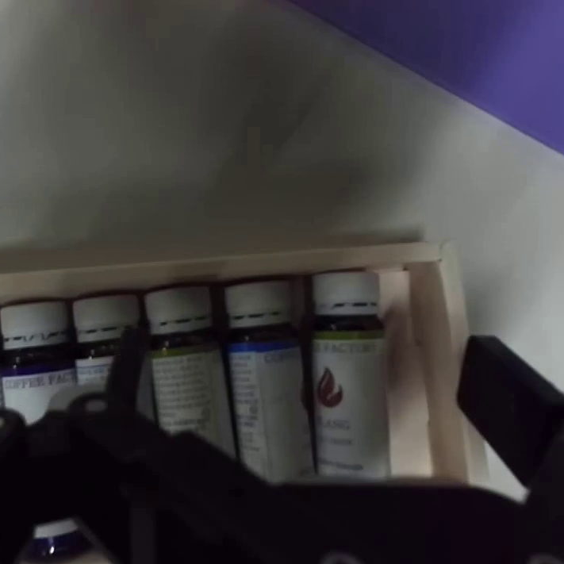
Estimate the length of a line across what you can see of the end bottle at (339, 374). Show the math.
Real size ≈ 2.5 cm
Opposite edges: (312, 375), (388, 374)
Apparent size = √((388 - 312)² + (375 - 374)²) = 76 px
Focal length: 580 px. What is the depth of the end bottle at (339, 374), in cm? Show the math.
Distance = focal length · real size / apparent size = 580 · 2.5 / 76 = 19.1 cm
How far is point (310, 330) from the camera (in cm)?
19.6
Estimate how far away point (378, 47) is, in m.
0.217
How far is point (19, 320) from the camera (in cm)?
18.8
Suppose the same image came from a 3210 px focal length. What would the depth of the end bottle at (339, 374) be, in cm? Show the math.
Distance = focal length · real size / apparent size = 3210 · 2.5 / 76 = 105.6 cm
